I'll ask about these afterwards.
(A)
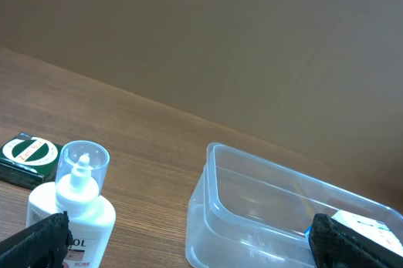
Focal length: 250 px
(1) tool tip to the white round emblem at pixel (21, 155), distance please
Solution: about 26.6 centimeters
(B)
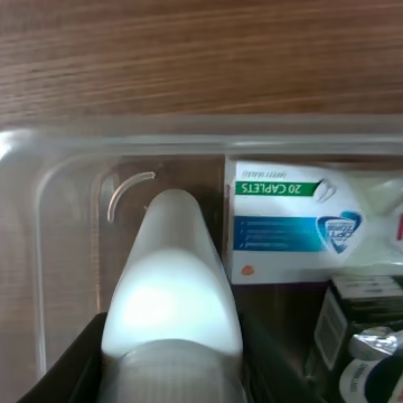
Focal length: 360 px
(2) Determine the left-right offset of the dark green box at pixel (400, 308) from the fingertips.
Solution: 8.6 centimeters right
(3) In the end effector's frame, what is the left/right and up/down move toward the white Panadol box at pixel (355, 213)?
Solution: 7.3 centimeters right and 0.4 centimeters up
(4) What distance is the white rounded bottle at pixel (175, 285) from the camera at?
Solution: about 8.0 centimeters
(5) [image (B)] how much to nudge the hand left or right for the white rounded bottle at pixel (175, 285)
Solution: 0.1 centimeters right
